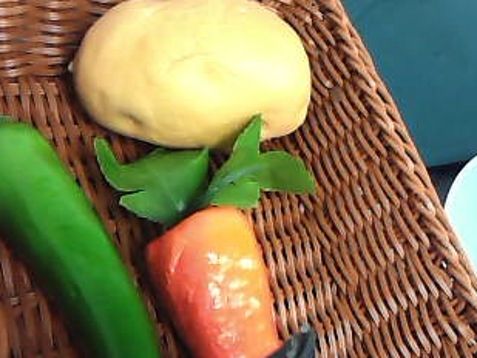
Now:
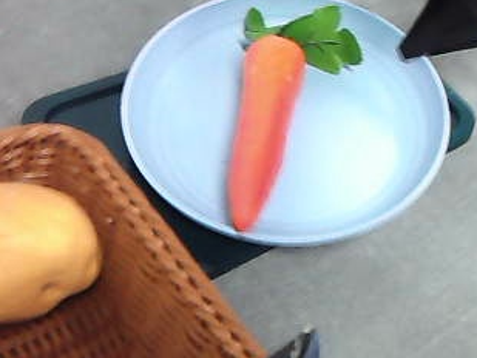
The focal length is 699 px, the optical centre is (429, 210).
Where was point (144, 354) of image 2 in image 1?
[323, 229]
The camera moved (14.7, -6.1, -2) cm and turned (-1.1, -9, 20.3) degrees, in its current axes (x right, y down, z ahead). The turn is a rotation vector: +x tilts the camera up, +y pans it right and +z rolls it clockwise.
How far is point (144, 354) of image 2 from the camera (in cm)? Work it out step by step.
Match in image 1: (323, 229)
Lens distortion: small
With the camera's turn undone = (323, 229) rotated by (1.1, 9, -20.3) degrees = (442, 232)
Shift in x = 442 − 144 = 298 px
Pixels from centre = 442 − 429 = 13 px
Depth = (focal length × move right − pixels from centre × move ahead) ÷ shift = (699 × 14.7 − 13 × (-2)) ÷ 298 = (10275.3 − (-26)) ÷ 298 = 10301.3 ÷ 298 = 34.6 cm
